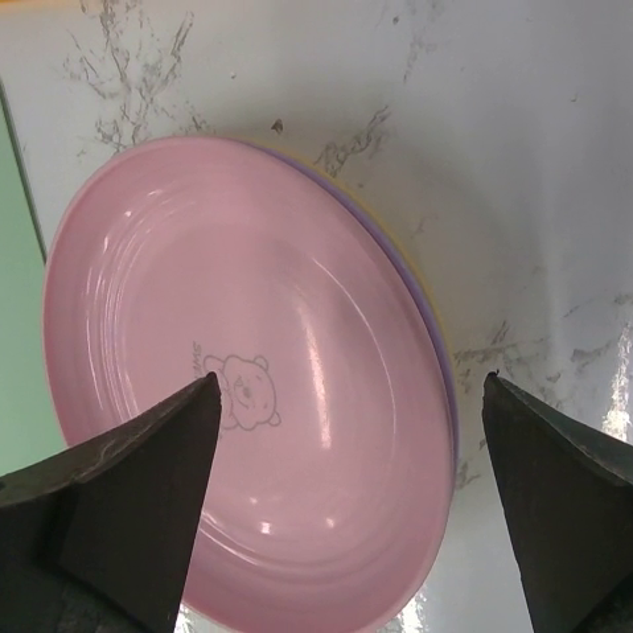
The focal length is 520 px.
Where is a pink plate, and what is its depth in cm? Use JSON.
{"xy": [202, 258], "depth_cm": 21.7}
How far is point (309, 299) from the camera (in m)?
0.20
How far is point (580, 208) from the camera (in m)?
0.17
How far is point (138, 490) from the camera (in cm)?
9.3
